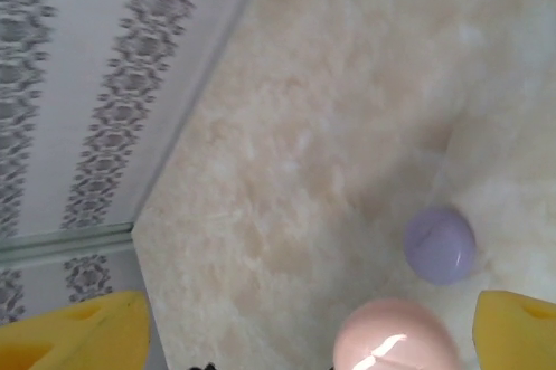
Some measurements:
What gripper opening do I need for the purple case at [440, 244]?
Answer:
about 0.047 m
